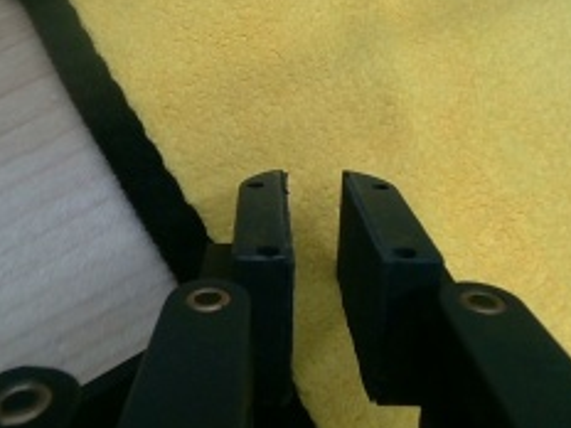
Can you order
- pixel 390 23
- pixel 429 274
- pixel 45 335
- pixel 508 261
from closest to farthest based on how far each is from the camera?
pixel 429 274 < pixel 45 335 < pixel 508 261 < pixel 390 23

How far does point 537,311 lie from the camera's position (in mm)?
122

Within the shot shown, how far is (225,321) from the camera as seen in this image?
0.067 metres

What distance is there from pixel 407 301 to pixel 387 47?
8.8 cm

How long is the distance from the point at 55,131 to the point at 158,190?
2.8 cm

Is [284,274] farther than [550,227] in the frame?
No

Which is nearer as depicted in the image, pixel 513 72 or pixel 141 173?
pixel 141 173

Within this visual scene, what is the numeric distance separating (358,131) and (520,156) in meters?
0.042

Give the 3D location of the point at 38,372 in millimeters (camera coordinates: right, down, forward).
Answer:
(-29, 19, 62)

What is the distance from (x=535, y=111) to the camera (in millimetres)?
142

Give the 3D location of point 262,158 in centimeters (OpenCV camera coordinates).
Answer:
(-0.6, -1.3, 12.5)

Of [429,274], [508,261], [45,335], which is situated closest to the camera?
[429,274]

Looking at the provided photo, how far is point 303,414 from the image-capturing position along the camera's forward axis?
0.091 meters

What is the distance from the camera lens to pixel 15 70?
122 millimetres

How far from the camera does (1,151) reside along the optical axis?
114mm

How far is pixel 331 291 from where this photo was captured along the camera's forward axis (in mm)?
99

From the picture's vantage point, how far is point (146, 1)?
135 mm

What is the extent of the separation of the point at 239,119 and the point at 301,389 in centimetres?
6.5

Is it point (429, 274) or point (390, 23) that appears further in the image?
point (390, 23)

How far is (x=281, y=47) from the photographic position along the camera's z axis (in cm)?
13.7

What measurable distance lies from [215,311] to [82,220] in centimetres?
5.6

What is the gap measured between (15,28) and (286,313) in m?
0.102

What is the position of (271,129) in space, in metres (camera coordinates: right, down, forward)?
(-0.003, -0.020, 0.128)
